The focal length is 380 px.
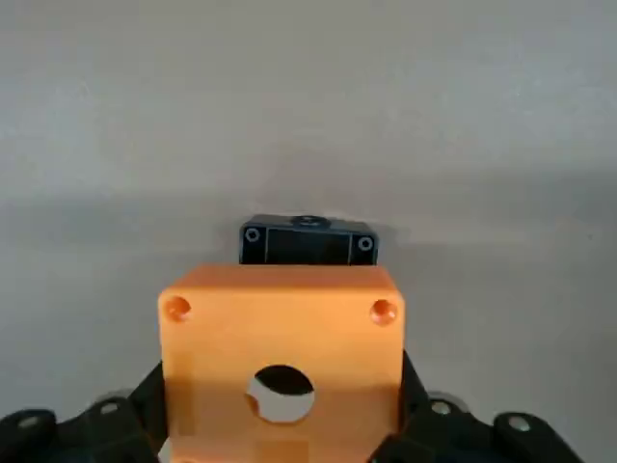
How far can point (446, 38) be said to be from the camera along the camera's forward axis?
0.196 metres

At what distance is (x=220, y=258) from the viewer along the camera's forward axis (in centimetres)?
22.2

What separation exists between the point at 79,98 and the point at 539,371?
31.7 cm

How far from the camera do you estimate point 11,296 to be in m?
0.230

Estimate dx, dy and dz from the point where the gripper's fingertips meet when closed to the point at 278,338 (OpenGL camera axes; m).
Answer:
(-0.002, 0.020, 0.041)

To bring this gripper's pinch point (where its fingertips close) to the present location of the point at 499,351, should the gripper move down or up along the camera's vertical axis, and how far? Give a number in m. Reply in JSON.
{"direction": "down", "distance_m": 0.020}

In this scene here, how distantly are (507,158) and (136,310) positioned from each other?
0.773 ft

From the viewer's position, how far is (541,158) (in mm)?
207

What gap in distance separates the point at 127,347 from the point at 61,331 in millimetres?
43

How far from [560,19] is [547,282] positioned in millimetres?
143

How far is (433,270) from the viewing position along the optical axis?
221 millimetres

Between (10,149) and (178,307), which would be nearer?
(178,307)

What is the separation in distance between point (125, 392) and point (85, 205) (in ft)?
0.466

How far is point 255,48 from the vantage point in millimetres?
199

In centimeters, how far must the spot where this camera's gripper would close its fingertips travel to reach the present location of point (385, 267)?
9.0

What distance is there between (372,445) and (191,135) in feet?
0.575

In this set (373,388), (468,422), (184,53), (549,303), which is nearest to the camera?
(468,422)

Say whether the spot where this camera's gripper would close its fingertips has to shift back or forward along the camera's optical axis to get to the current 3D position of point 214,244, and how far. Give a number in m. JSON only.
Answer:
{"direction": "forward", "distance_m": 0.065}

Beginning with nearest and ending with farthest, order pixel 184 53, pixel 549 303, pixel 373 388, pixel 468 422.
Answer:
pixel 468 422
pixel 373 388
pixel 184 53
pixel 549 303

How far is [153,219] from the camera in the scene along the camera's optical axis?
0.219 meters

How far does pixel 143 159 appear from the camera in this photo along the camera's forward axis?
0.695ft

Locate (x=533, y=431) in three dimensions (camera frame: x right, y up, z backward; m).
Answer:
(0.053, -0.046, -0.088)

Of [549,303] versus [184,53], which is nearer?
[184,53]

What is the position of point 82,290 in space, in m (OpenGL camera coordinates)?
(-0.140, -0.033, -0.228)

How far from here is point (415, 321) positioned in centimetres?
22.7

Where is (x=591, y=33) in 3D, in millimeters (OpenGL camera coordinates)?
(146, 106, -193)
